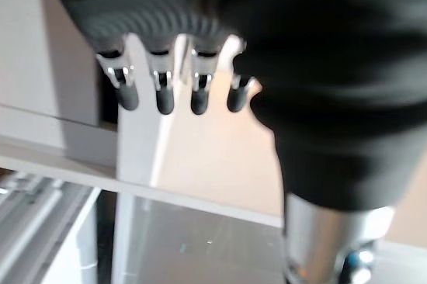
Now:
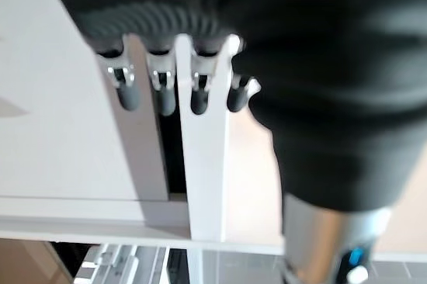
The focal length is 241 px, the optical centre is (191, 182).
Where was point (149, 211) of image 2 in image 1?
[72, 137]
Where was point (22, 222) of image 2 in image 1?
out of view
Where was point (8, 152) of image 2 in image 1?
out of view
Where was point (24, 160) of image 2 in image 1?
out of view
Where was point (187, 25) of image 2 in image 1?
on the gripper
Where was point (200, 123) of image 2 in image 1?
hidden
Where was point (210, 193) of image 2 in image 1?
[148, 120]
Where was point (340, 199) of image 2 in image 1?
on the gripper
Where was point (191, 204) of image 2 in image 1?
[124, 131]
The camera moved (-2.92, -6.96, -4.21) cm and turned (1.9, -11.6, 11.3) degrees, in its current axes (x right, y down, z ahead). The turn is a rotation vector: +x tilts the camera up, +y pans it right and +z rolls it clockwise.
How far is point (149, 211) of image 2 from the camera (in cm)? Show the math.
In image 1: (72, 137)
Lens distortion: small
Without the rotation = (72, 137) rotated by (-1.9, 11.6, -11.3) degrees = (123, 166)
Shift in y = 166 - 211 = -45 px
Pixels from centre = 166 - 182 = -16 px
Depth = (focal length × move down - pixels from centre × move ahead) / shift = (241 × (-6.96) - (-16) × (-4.21)) / (-45) = (-1677.36 - 67.36) / (-45) = -1744.72 / (-45) = 38.8 cm
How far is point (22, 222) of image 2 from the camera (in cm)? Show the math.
In image 1: out of view, so can't triangulate
Estimated depth ≈ 42.8 cm
